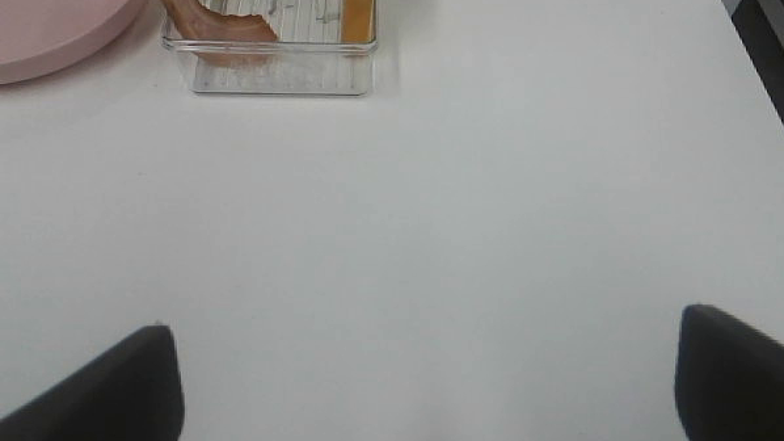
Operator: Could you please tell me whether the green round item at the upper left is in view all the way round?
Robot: It's pink, and only partly in view.
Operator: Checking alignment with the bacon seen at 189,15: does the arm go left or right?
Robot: Left
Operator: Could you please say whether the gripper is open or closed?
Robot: The gripper is open, with its two dark fingers wide apart.
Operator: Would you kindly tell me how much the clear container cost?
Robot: Sorry, the photo can't show its price.
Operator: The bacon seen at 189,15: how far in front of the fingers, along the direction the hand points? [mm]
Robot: 338 millimetres
